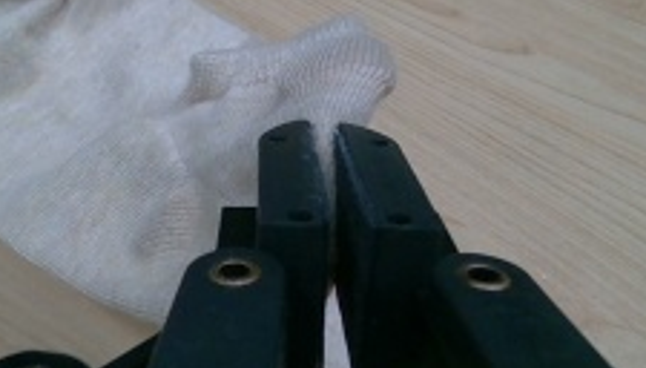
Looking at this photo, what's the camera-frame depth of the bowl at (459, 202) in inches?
This photo doesn't show any bowl.

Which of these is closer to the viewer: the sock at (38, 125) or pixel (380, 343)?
Pixel (380, 343) sits closer.

